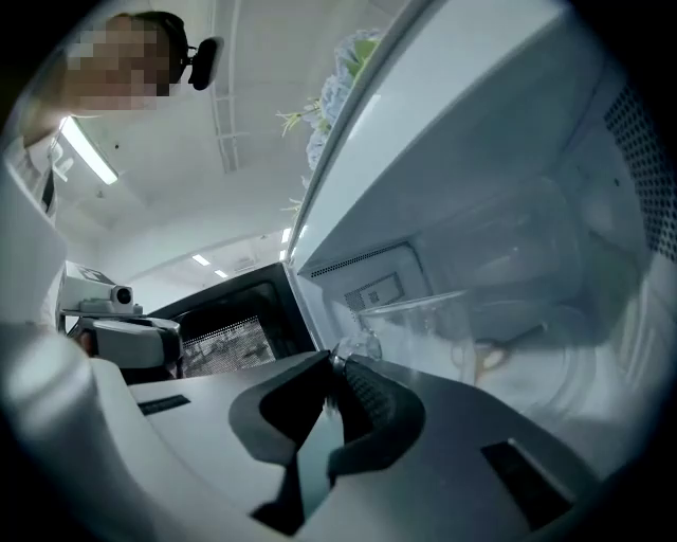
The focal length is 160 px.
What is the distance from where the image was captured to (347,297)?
0.276 m

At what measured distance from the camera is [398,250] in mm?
329

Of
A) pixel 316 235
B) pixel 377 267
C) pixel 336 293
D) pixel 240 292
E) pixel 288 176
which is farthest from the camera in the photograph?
pixel 288 176

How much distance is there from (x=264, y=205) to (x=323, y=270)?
8.991 feet

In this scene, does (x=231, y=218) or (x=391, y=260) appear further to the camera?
(x=231, y=218)

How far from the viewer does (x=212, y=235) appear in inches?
82.34

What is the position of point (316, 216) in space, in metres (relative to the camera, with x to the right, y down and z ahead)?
(-0.015, -0.038, 0.108)

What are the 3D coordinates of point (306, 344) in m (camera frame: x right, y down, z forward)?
(-0.049, 0.115, 0.232)

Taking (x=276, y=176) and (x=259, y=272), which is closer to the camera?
(x=259, y=272)

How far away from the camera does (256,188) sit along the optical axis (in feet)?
7.694

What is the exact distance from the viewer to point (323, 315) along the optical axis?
239 mm

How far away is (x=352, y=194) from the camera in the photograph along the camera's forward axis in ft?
0.230

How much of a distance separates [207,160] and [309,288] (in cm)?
287.9

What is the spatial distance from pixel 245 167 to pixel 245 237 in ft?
3.927

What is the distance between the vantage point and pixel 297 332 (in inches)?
9.03

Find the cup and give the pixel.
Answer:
(497,308)

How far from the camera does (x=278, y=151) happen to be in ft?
7.636

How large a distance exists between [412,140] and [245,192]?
2.990 m
